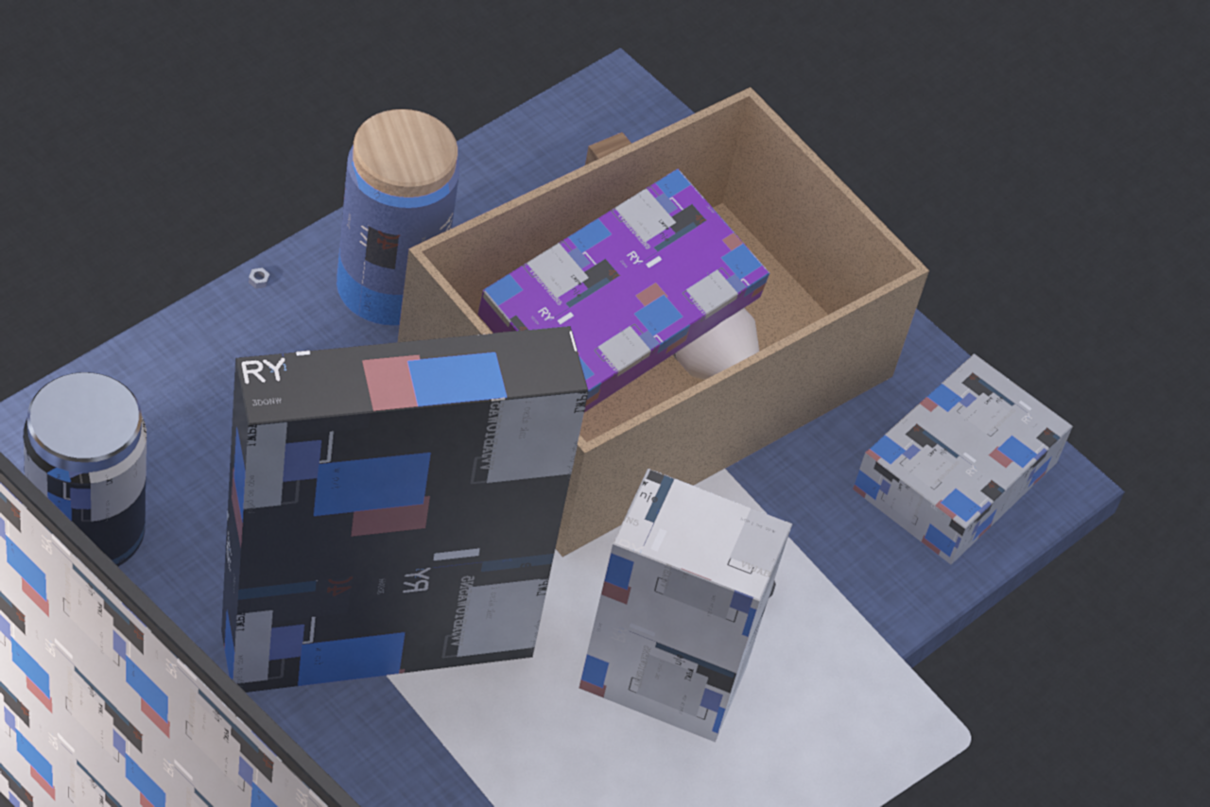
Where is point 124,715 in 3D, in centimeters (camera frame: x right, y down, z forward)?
(-24.0, 15.6, 145.6)

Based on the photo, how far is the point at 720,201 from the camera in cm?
218.6

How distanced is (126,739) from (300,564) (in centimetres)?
31.5

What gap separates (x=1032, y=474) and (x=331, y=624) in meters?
0.524

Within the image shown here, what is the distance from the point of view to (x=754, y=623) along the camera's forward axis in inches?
71.55

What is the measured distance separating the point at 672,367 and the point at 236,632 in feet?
1.382

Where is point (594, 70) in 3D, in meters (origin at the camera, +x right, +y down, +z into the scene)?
(-0.008, -0.258, 2.260)

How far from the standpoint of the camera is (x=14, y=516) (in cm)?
142.1

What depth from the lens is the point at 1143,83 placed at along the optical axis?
3.239 meters

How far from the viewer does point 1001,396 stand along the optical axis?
2056 millimetres

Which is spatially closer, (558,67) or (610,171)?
(610,171)

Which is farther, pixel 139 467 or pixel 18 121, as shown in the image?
pixel 18 121

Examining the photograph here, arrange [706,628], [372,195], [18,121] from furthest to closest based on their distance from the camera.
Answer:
1. [18,121]
2. [372,195]
3. [706,628]

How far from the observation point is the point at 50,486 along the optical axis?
6.037 feet

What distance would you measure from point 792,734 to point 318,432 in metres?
0.429

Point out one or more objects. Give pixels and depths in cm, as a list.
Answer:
- box [961, 458]: 201.7 cm

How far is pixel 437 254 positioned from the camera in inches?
78.09

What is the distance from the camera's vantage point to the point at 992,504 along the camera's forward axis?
199.9 centimetres
